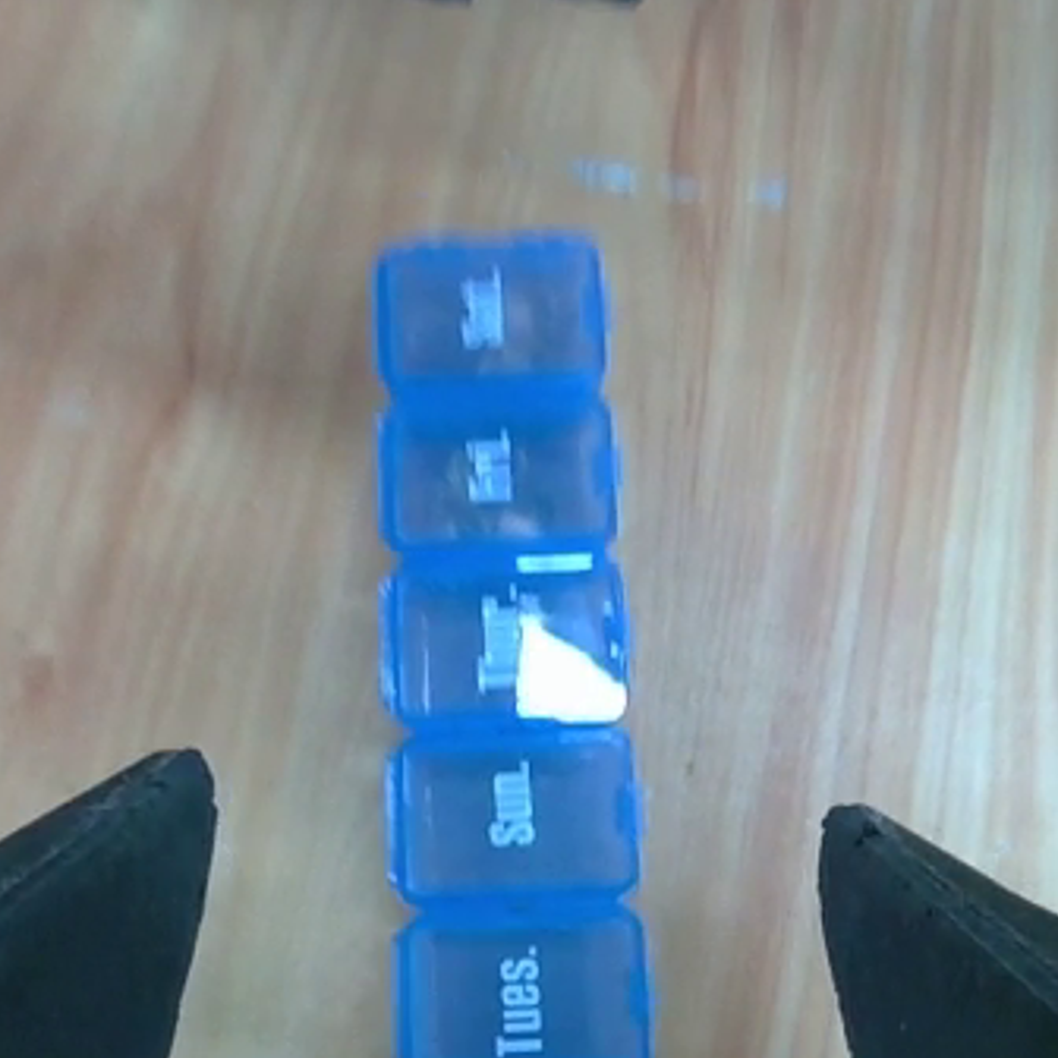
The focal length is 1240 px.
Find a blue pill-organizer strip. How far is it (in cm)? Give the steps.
Position in the image: (524, 984)
Endpoints: (387, 769), (630, 757)
Size in pixels = √((630 − 387)² + (769 − 757)²) = 243 px
Physical size ≈ 3.9 cm
Depth = focal length × physical size / size in pixels = 1240 × 3.9 / 243 = 19.9 cm
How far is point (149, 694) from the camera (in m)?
0.224
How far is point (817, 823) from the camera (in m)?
0.214
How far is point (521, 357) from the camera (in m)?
0.208
